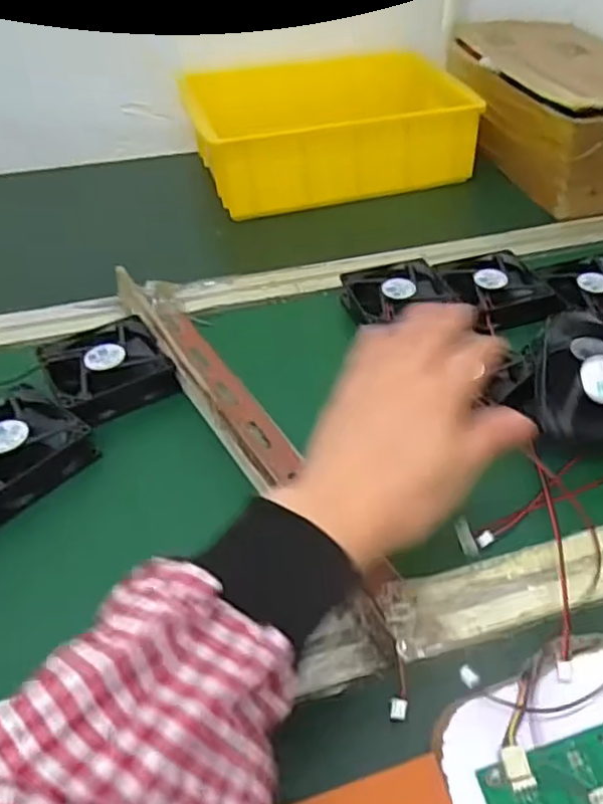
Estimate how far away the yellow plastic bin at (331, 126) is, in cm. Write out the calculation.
Edge pixels: (196, 143), (484, 111)
Actual span ≈ 32.2 cm
Span in the image = sqrt((484 - 196)^2 + (143 - 111)^2) = 290 px
Focal length ≈ 670 px
Distance = focal length * actual span / span in the image = 670 * 32.2 / 290 = 74.4 cm
